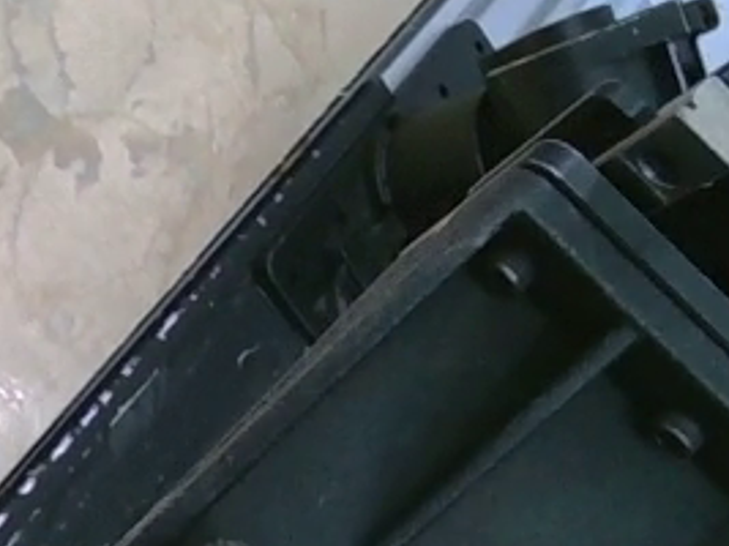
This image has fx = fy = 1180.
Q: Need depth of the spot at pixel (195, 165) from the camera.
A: The spot at pixel (195, 165) appears at a camera distance of 47.5 cm.
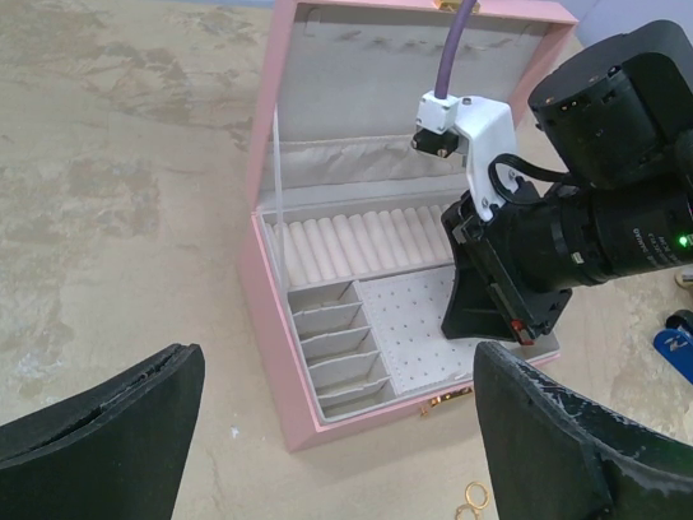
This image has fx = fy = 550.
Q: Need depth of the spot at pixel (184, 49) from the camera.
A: The spot at pixel (184, 49) appears at a camera distance of 58.7 cm.
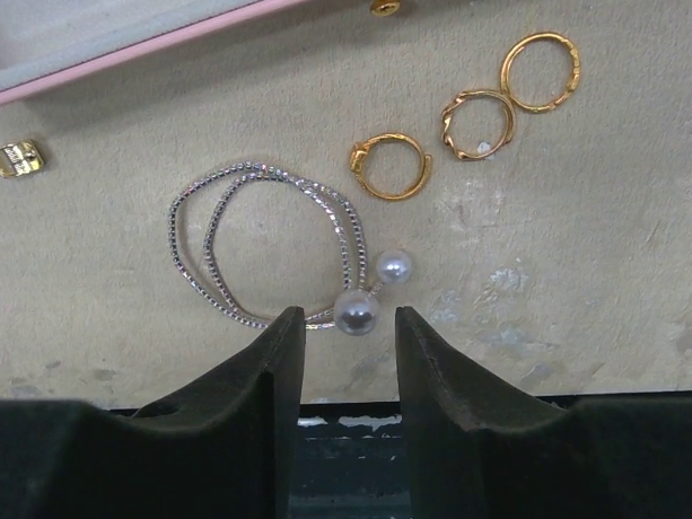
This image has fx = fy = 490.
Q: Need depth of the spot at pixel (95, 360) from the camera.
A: The spot at pixel (95, 360) appears at a camera distance of 18.8 cm.
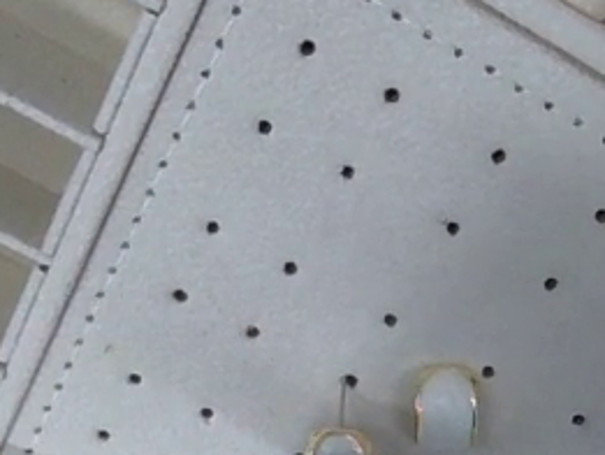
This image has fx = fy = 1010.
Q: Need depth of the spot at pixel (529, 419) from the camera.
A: The spot at pixel (529, 419) appears at a camera distance of 14.7 cm.
